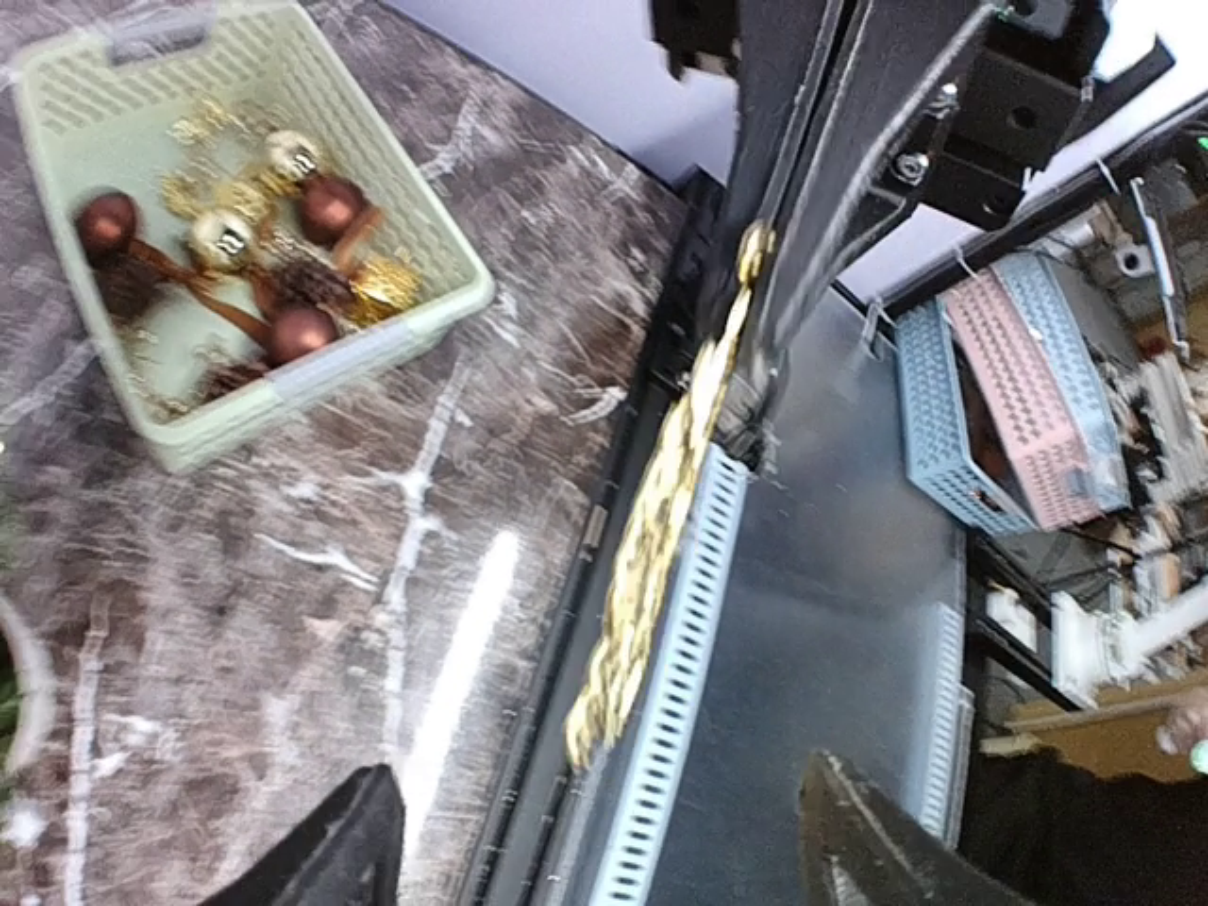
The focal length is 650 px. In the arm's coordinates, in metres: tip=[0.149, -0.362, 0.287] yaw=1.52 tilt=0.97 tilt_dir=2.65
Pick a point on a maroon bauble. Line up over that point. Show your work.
Maroon bauble: at (333, 202)
Spot straight below the gripper: (330, 741)
Error right in the image ≈ -0.055 m
Error up in the image ≈ 0.315 m
Image right, in the arm's axes = (cos(yaw), sin(yaw)) = (cos(1.52), sin(1.52)) = (0.051, 0.999)
Image up, in the arm's axes = (-sin(yaw), cos(yaw)) = (-0.999, 0.051)
Move = error right * image right + error up * image up = -0.055 * (0.051, 0.999) + 0.315 * (-0.999, 0.051) = (-0.317, -0.039) m
Goal = tip + move = (0.149, -0.362) + (-0.317, -0.039) = (-0.168, -0.401) m
Length of the move = sqrt((-0.317)^2 + (-0.039)^2) = 0.319 m
Lined up before the move (within 0.02 m)? 0.319 >= 0.02, so no
